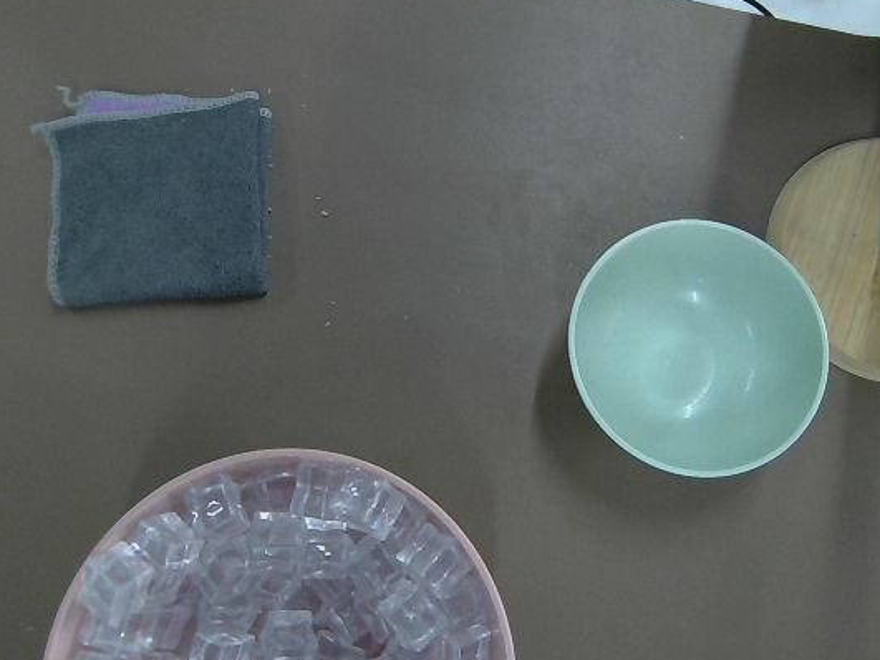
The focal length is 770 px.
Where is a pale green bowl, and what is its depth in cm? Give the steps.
Location: (700, 339)
Edges: (569, 349), (827, 349)
Size in pixels = 827 - 569 = 258 px
Real size ≈ 13.4 cm
Distance = focal length × real size / size in pixels = 770 × 13.4 / 258 = 40.0 cm
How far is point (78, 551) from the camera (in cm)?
42.0
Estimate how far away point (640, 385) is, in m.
0.437
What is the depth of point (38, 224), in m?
0.456
